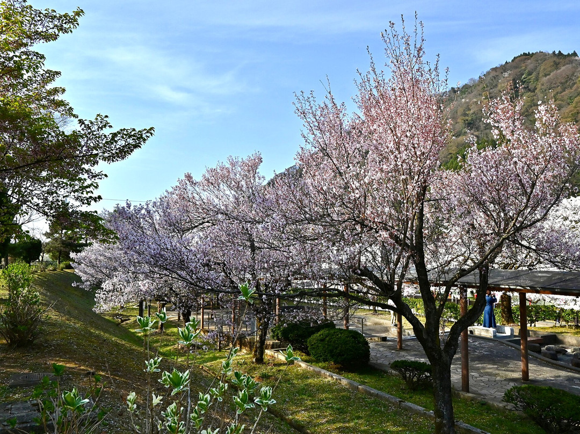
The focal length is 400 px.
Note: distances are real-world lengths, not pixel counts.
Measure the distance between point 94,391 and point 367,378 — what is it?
9346 mm

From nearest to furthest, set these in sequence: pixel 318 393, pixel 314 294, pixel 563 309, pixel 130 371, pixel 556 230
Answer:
pixel 314 294 < pixel 130 371 < pixel 318 393 < pixel 556 230 < pixel 563 309

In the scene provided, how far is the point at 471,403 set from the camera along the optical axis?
29.8 feet

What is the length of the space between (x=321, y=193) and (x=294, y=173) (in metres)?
5.37

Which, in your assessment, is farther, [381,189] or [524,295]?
[524,295]

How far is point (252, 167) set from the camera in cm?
1565

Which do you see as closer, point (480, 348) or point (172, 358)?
point (172, 358)

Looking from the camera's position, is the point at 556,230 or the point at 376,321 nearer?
the point at 556,230

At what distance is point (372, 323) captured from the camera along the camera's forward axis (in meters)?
22.2

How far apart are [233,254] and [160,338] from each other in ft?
28.8

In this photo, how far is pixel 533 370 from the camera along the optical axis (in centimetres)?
1195

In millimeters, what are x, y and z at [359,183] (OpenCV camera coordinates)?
(1223, -590, 7062)

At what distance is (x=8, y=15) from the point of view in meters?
8.34

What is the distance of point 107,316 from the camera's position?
75.7 feet

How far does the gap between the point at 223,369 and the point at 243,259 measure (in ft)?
29.7

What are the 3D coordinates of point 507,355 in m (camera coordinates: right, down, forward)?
(7.54, 4.79, 13.90)

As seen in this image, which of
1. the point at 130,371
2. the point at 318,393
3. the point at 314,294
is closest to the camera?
the point at 314,294

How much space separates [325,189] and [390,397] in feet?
17.7

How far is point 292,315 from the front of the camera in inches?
523

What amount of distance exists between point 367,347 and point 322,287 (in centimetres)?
443

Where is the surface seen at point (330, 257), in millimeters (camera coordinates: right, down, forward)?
(837, 837, 8289)

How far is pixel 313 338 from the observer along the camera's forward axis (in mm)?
12828

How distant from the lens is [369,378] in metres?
11.2
